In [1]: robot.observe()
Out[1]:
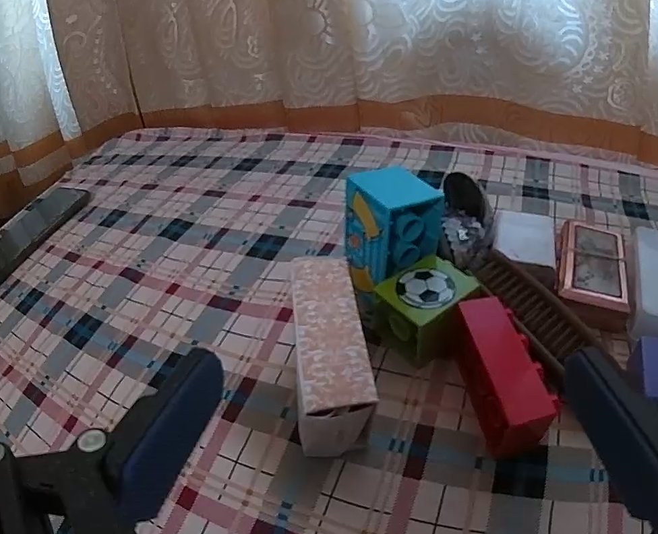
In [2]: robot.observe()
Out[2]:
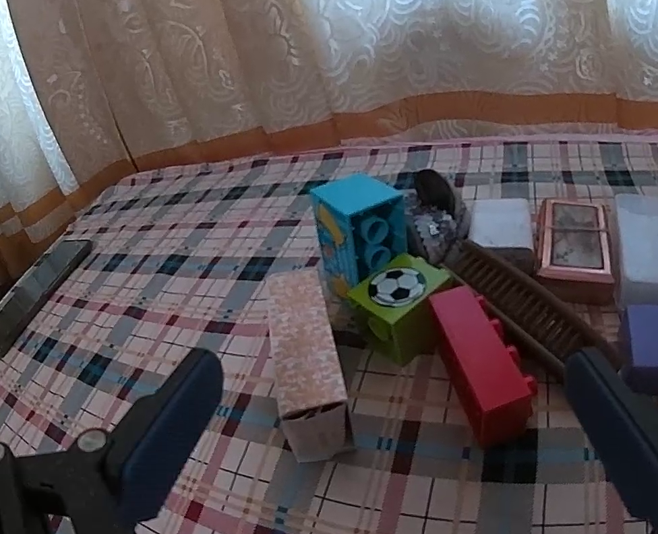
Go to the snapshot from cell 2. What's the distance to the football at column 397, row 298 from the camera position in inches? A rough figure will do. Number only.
7
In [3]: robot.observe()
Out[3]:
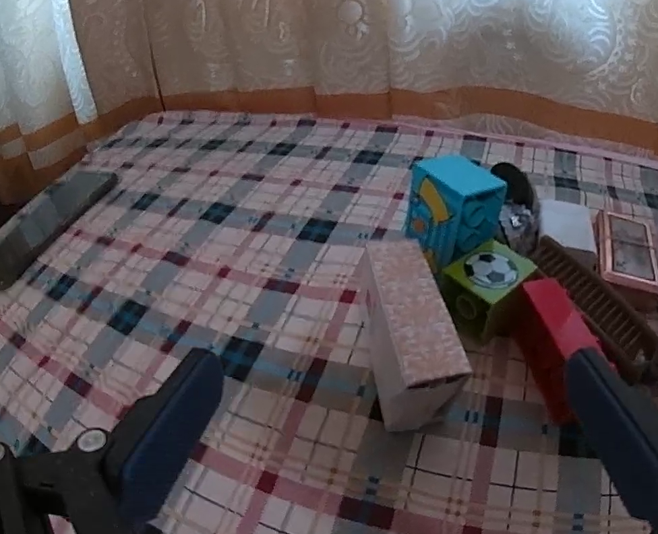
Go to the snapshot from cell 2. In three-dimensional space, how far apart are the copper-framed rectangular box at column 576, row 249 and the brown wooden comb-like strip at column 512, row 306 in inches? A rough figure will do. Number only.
2
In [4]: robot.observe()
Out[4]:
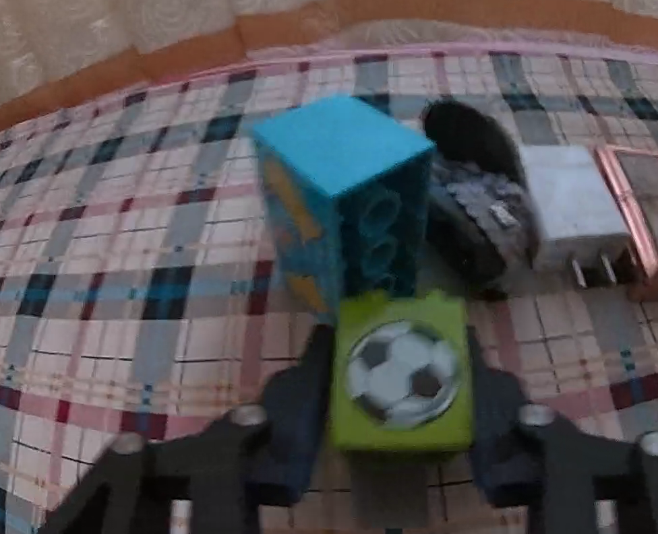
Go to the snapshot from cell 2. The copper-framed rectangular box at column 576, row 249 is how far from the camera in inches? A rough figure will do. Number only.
7
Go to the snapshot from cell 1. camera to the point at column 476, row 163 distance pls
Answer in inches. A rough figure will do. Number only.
13
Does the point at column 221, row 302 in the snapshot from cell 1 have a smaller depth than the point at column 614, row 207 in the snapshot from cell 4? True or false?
false
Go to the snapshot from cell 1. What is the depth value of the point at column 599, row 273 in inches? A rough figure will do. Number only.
7
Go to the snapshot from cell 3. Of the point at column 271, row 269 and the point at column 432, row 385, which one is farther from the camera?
point at column 271, row 269
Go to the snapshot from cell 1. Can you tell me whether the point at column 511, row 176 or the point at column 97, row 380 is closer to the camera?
point at column 97, row 380
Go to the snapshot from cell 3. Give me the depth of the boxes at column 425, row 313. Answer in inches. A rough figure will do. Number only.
6
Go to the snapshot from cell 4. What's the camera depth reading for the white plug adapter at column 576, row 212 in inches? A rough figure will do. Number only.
5
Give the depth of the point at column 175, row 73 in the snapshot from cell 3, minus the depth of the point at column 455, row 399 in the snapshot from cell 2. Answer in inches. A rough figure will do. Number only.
12
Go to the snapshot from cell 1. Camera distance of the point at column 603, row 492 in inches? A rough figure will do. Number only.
5
